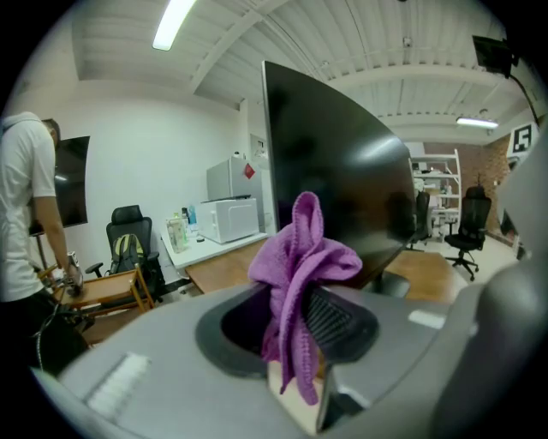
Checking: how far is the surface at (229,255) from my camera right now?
58.5 centimetres

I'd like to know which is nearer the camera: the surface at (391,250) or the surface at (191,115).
the surface at (391,250)

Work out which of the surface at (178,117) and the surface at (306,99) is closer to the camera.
the surface at (306,99)

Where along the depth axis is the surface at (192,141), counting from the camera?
127.8 centimetres

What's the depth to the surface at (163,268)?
113.3 centimetres

